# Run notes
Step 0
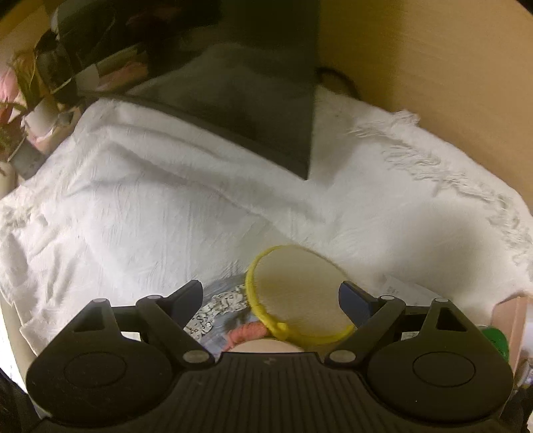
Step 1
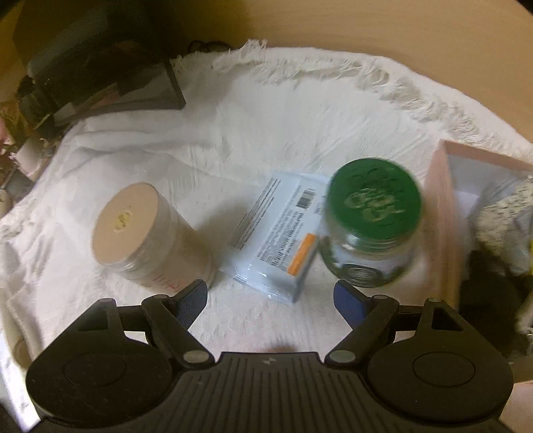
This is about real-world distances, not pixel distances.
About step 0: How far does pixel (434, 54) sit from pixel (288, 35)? 14.8 cm
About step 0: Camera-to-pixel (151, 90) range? 27.5 cm
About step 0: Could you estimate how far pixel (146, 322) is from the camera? 7.0 cm
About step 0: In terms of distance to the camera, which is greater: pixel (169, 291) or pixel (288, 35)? pixel (169, 291)
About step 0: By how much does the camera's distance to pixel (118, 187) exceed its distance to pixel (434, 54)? 14.4 cm
